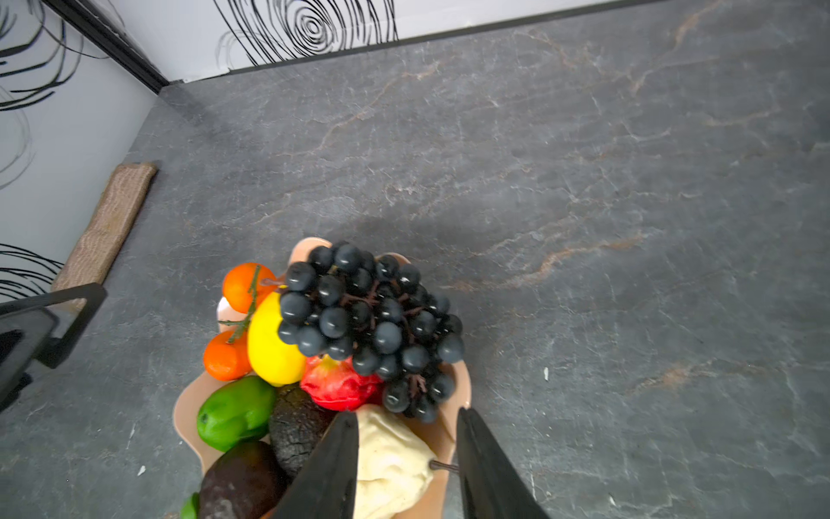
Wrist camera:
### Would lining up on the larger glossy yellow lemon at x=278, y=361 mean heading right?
no

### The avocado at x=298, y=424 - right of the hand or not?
no

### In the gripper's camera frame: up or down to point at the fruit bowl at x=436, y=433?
down

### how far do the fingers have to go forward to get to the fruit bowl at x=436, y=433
6 centimetres

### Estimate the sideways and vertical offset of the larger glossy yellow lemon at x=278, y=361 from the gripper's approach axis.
10 centimetres left, then 9 centimetres down

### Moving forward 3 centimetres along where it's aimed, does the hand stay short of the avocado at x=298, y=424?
yes

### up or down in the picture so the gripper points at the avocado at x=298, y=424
down

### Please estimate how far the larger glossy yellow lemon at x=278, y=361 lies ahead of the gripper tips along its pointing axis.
11 centimetres

